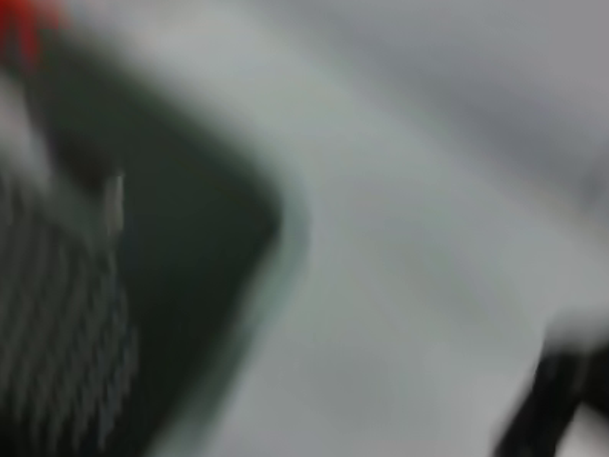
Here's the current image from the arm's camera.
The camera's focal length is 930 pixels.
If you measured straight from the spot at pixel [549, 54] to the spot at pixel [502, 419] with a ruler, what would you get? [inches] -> 13.4 in.
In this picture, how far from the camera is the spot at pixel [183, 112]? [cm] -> 33.8 cm.
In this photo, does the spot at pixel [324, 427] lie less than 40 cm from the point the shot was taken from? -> No.
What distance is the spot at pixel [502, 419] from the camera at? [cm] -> 63.2 cm.
